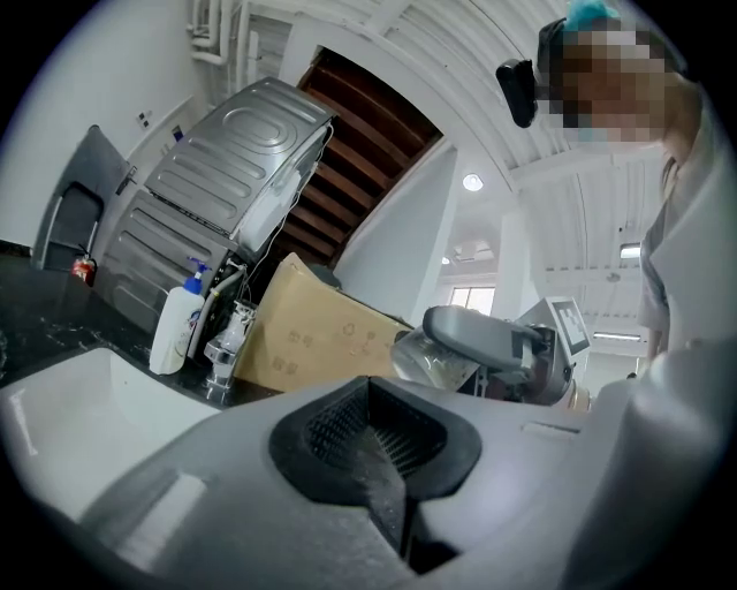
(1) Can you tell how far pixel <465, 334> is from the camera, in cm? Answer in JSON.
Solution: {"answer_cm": 10.5}
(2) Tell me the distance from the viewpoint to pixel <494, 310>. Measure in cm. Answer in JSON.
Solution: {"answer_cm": 126.2}
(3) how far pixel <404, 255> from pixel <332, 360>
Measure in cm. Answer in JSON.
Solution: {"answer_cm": 89.5}
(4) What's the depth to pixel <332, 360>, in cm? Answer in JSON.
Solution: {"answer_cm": 40.4}
